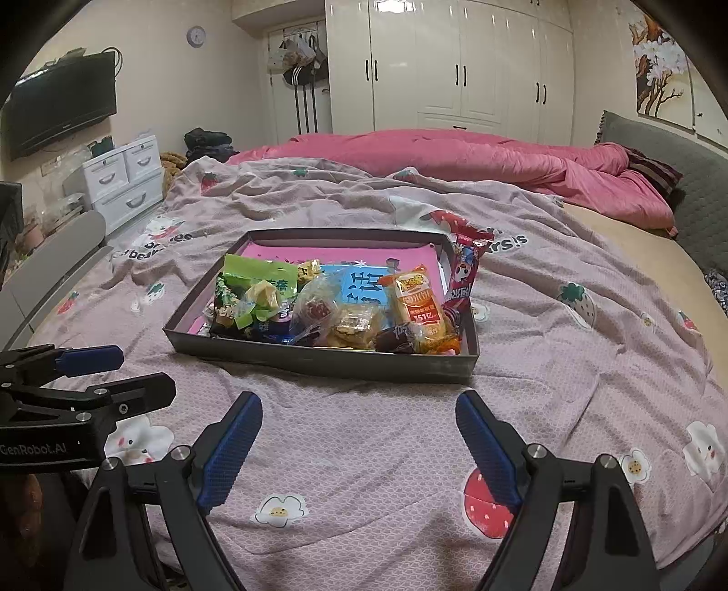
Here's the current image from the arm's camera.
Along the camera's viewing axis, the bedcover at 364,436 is 19.3 centimetres out.
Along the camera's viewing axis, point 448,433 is 18.8 centimetres out.
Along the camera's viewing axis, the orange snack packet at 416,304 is 24.6 centimetres out.
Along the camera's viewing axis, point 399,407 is 21.1 centimetres out.
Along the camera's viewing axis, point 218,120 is 187.8 centimetres out.
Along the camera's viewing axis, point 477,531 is 11.8 centimetres out.
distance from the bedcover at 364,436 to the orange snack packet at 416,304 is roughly 12.1 centimetres
